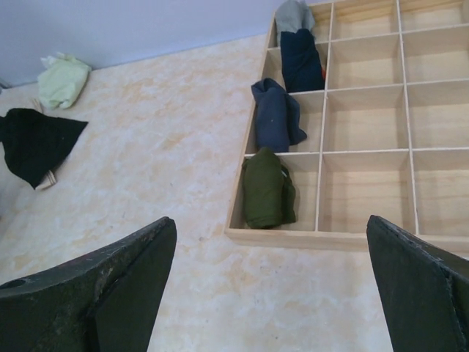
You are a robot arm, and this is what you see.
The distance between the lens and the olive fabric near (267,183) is 402 mm.
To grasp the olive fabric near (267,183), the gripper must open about 67 mm.
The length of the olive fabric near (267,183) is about 103 mm.
